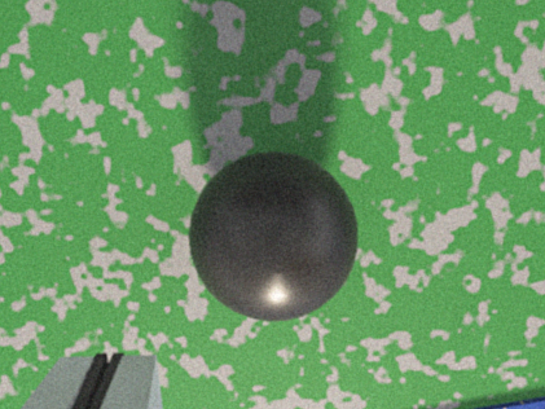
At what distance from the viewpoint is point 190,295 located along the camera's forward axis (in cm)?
21.1

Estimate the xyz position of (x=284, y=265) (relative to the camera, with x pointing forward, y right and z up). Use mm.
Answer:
(148, 3, -18)

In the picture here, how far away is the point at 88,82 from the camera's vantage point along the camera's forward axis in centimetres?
18.6

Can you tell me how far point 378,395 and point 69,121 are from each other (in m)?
0.171

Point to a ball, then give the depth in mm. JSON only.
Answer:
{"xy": [273, 236], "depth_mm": 147}

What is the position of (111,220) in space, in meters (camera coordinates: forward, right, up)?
(0.201, -0.063, -0.006)

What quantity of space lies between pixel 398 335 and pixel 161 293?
0.330 feet

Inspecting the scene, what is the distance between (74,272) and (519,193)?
0.587 feet

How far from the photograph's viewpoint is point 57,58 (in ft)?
0.599

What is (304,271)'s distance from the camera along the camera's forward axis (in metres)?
0.150

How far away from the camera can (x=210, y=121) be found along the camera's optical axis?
0.192m

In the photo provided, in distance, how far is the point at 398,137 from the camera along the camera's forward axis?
0.648 ft

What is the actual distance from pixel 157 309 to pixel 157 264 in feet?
0.066

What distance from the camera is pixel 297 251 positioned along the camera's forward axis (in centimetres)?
14.8

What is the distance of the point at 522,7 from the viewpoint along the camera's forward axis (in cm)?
18.7
